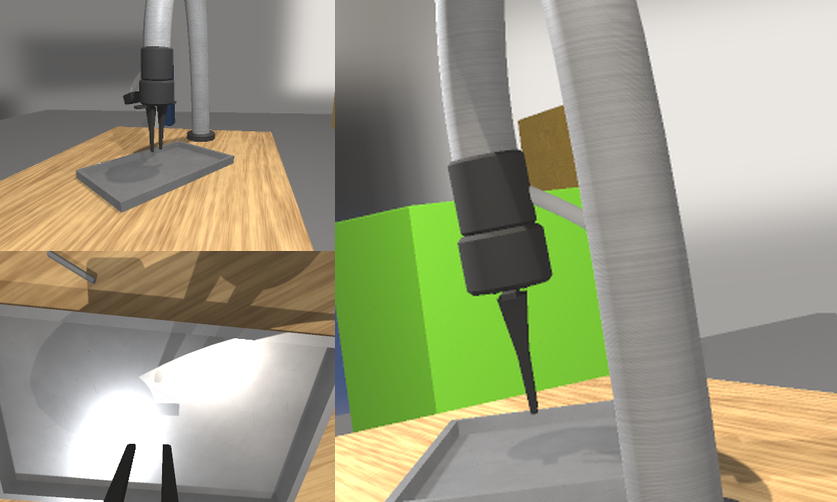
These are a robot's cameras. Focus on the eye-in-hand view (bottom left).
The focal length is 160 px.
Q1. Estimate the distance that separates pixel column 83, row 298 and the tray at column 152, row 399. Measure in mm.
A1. About 101 mm.

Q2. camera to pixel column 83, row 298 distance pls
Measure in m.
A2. About 0.131 m.

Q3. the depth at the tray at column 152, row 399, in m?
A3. About 0.153 m.

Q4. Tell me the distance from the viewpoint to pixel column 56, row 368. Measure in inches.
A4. About 5.7 in.

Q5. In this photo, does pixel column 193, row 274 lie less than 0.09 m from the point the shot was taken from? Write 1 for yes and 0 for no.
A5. 0

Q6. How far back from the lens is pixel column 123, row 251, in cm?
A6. About 12.2 cm.

